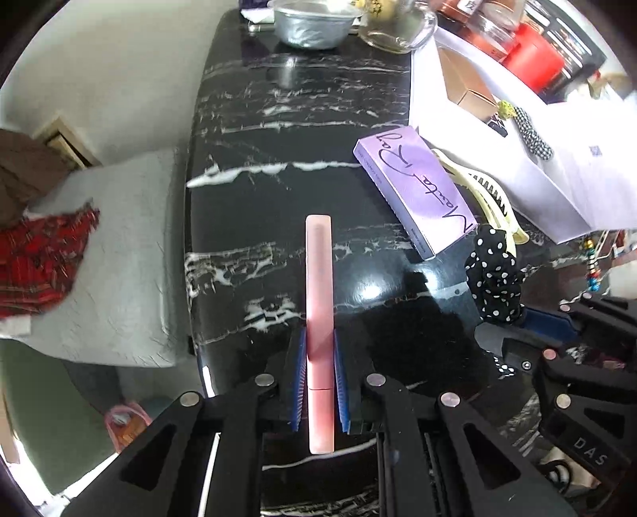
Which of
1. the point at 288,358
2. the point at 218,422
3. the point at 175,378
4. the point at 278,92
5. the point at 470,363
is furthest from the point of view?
the point at 175,378

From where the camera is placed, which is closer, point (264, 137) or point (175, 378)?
point (264, 137)

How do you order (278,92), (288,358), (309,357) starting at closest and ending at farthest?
1. (288,358)
2. (309,357)
3. (278,92)

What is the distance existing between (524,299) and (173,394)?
3.455ft

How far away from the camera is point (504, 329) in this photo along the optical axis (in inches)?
3.67

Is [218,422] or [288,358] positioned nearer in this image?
[218,422]

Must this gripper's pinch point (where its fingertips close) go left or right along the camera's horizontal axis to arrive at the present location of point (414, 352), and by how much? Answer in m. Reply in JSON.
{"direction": "right", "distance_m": 0.060}

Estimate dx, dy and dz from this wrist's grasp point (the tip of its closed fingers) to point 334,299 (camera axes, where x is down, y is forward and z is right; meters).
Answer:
(-0.018, 0.006, 0.009)

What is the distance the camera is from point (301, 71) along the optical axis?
173 mm

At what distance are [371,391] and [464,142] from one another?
0.171 meters

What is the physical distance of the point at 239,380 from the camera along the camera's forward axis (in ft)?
0.395

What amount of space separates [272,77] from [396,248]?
0.601 ft

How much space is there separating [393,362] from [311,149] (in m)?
0.147

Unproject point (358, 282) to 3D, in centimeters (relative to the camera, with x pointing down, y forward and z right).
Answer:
(0.8, 14.0, 2.4)

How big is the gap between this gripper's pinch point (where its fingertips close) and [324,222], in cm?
6.0

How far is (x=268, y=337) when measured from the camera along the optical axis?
0.419 feet

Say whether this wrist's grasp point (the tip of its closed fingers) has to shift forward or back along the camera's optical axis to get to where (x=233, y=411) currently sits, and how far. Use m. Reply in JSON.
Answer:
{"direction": "back", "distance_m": 0.068}

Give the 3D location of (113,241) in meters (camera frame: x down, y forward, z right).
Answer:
(-0.058, 0.380, -0.430)

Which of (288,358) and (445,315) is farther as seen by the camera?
(445,315)

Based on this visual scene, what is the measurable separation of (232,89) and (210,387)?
8.92 inches

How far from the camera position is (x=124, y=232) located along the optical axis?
15.29 inches

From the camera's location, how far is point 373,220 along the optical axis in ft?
0.490

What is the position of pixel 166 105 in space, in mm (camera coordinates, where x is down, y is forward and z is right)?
(-378, 387, -349)

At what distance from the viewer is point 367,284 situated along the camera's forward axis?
0.141 meters

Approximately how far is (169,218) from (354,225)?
0.432 m

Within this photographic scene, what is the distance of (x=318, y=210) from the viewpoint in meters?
0.146

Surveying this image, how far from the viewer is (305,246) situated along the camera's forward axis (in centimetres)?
14.0
